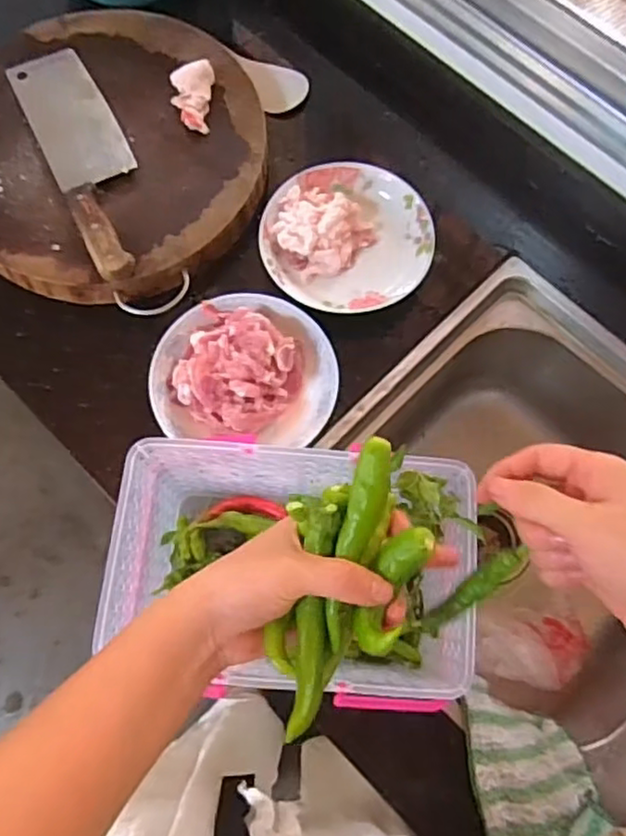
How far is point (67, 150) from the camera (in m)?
0.672
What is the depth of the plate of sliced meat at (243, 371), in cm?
63.1
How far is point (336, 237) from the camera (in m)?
0.665
